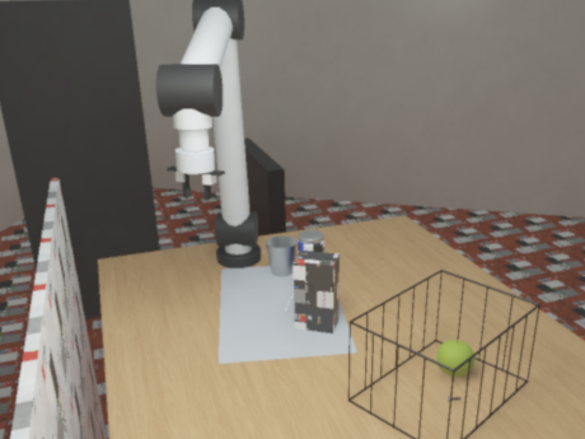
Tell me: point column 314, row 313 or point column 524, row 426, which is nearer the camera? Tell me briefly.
Closer: point column 524, row 426
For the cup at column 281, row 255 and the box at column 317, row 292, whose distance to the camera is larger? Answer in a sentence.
The cup sits farther back.
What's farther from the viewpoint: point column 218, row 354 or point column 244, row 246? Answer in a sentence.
That would be point column 244, row 246.
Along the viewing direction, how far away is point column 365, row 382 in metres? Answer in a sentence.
Point column 365, row 382 sits about 1.17 m away.
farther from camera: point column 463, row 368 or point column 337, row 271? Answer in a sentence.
The farther one is point column 337, row 271.
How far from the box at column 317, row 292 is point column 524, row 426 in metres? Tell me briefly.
About 0.51 m apart.
